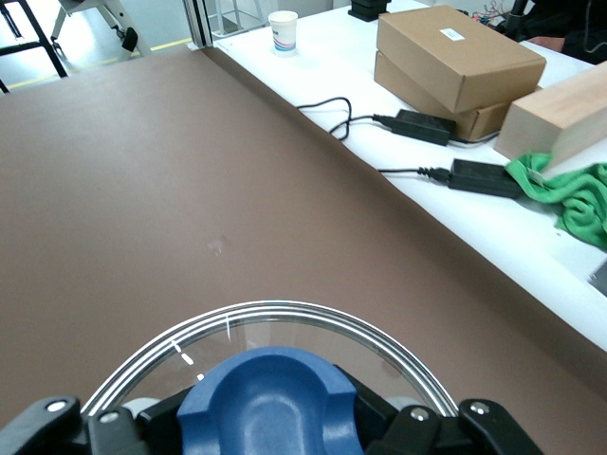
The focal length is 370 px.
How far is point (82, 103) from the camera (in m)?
0.79
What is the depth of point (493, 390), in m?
0.38
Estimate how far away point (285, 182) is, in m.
0.60
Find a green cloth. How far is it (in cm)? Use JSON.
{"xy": [569, 193], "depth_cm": 52.4}
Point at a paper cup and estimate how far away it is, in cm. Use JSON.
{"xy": [283, 30], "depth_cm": 89.6}
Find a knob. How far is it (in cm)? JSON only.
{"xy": [270, 403], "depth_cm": 12.2}
